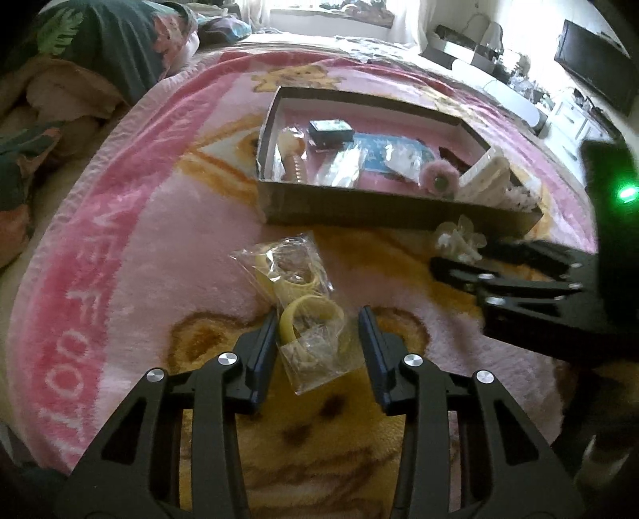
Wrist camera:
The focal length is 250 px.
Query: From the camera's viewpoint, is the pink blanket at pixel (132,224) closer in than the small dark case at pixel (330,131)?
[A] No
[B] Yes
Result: B
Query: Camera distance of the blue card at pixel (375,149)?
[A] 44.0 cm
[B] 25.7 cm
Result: B
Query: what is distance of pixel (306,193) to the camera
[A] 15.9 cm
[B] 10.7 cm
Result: A
